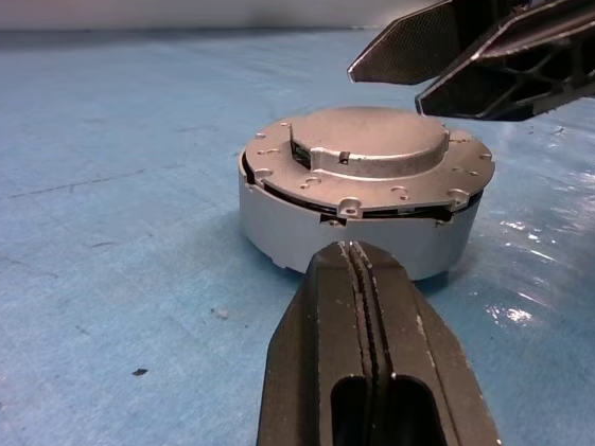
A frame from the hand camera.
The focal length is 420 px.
Estimate depth: the surface at (57, 198). (in centimetres) No need to be exact.

Its depth is about 19 cm.

Depth check: which is nearer the camera, the metal motor housing at (350, 220) or the surface at (217, 107)?

Should be the metal motor housing at (350, 220).

camera to the surface at (268, 277) distance pls
(in centimetres) No need to be exact.

Around 15 cm.

Is it the surface at (543, 260) or the surface at (571, 406) that's farther from the camera?

The surface at (543, 260) is further away.

Now find how far the metal motor housing at (350, 220) is from the surface at (571, 406). (in centimetres) No need to be exact.

Somewhere around 8 cm.

The surface at (42, 287) is how far from the camera, in centimetres? No need to be exact.

Looks like 14 cm.

How far is the surface at (44, 314) from me, looking through this camera, in centimetres? No need to be exact.

About 13 cm.

